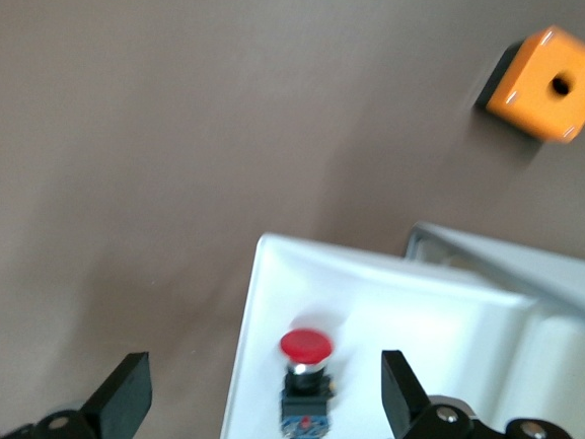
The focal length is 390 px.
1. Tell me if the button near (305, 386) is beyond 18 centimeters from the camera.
Yes.
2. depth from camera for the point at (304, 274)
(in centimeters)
Roughly 28.1 centimeters.
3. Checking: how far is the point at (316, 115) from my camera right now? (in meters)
It's 0.412 meters away.
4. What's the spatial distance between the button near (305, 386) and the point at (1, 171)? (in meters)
The distance is about 0.388 meters.
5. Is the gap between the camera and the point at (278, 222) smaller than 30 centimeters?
No.
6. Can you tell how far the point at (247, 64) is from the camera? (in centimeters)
I'd estimate 40.0 centimeters.
